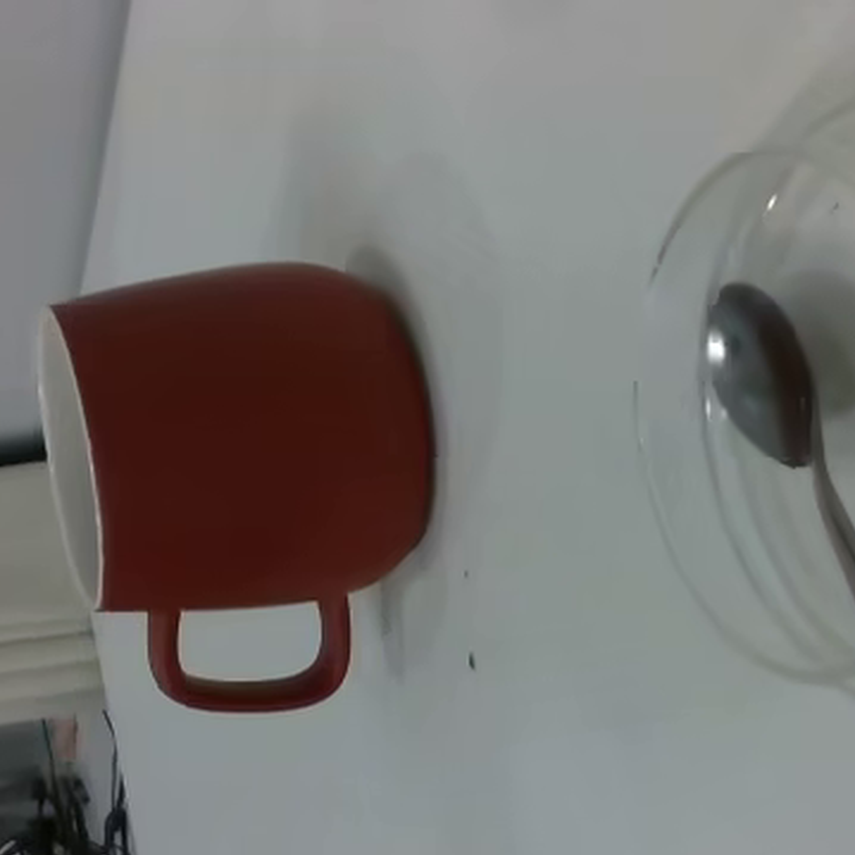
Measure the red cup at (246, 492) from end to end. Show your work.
Real span ≈ 12.5 cm
Edges: (216, 270), (276, 708)
Span in pixels = √((276 − 216)² + (708 − 270)²) = 442 px
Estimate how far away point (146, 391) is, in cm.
34.4
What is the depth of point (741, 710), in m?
0.265
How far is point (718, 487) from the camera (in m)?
0.257
